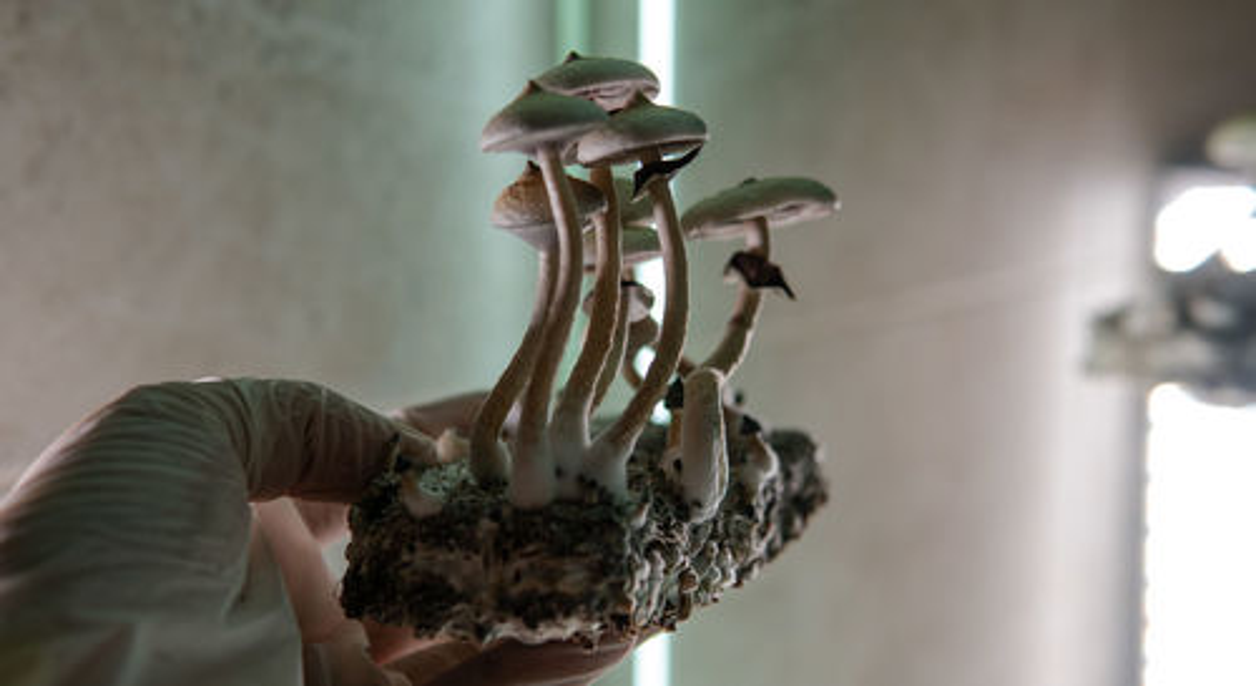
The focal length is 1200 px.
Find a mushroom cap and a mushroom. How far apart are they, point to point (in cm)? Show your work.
Mushroom cap: pixel (759, 204), depth ≈ 35.0 cm
Mushroom: pixel (546, 144), depth ≈ 29.8 cm
Gap in the image plane ≈ 5.9 cm
Depth gap = 35.0 − 29.8 = 5.2 cm
Straight-line distance = √(gap in the image plane² + depth gap²) = √(5.9² + 5.2²) = 7.9 cm
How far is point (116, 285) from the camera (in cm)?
39.8
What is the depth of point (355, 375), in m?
0.499
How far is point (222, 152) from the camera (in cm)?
43.0
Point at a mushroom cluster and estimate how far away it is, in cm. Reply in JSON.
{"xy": [579, 466], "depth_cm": 31.5}
